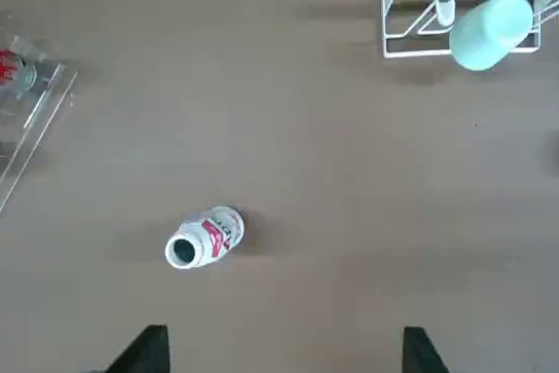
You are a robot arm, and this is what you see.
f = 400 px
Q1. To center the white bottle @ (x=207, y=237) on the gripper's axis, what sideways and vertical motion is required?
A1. left by 4.5 in; down by 1.1 in

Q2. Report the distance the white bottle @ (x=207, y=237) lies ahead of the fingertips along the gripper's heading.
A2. 11.8 in

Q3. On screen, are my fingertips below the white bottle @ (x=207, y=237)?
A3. yes

